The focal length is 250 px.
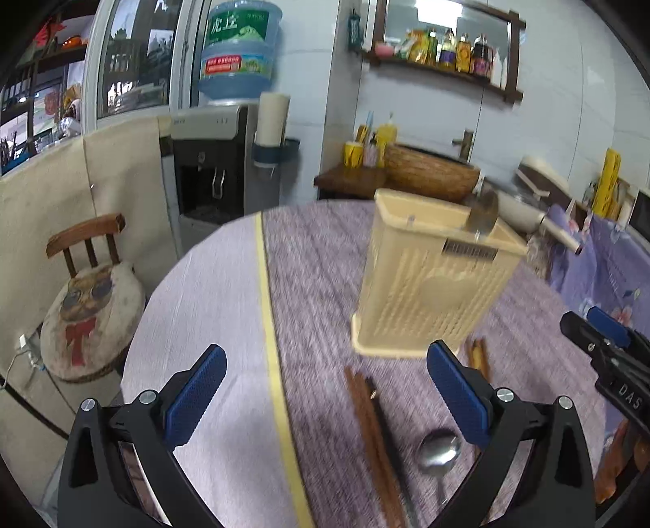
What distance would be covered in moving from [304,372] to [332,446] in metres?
0.08

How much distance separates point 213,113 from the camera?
56.2 cm

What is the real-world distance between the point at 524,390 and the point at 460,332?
5.32 inches

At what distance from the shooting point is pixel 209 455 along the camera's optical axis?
0.476ft

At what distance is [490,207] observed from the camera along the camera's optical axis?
8.06 inches

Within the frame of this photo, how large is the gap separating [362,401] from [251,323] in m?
0.15

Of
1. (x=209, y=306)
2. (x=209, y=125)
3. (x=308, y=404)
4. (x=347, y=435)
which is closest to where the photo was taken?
(x=347, y=435)

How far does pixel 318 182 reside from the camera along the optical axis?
0.82 meters

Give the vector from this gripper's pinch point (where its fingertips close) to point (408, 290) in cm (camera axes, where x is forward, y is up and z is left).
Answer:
(6.7, 2.0, -6.8)

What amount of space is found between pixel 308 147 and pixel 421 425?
2.897 ft

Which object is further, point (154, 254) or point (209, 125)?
point (154, 254)

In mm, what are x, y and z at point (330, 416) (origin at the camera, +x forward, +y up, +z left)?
(194, -126, -4)

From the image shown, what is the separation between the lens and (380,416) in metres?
0.19

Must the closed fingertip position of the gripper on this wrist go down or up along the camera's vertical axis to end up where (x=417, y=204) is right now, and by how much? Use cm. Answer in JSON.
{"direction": "up", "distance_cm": 9.9}

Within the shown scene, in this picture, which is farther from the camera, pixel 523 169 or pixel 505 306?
pixel 523 169

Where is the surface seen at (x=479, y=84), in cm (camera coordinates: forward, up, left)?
(69.5, 82.6, -67.7)

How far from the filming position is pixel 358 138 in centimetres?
103.8

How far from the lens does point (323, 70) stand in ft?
2.11

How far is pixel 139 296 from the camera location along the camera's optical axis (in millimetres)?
418

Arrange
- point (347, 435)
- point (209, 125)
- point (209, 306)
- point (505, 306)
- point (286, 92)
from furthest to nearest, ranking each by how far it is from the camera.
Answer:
point (286, 92) → point (209, 125) → point (505, 306) → point (209, 306) → point (347, 435)

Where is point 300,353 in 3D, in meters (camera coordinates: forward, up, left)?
(0.246, -0.083, 0.026)

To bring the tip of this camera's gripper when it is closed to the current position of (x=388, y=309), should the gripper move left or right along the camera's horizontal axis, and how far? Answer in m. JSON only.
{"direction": "right", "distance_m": 0.056}

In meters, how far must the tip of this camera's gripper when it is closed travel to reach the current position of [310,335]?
0.14

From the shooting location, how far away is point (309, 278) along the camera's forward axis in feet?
1.14

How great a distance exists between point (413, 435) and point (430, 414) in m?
0.03

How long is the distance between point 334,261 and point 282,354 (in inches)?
7.29

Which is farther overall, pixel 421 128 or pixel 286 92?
pixel 421 128
